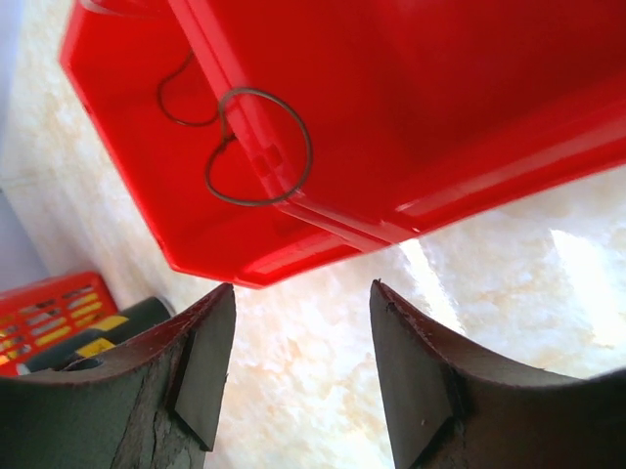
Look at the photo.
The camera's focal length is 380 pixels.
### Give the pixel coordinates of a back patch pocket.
Can't see any back patch pocket.

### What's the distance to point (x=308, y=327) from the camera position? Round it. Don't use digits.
Thirty centimetres.

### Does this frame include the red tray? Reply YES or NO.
YES.

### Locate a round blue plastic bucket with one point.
Not found.

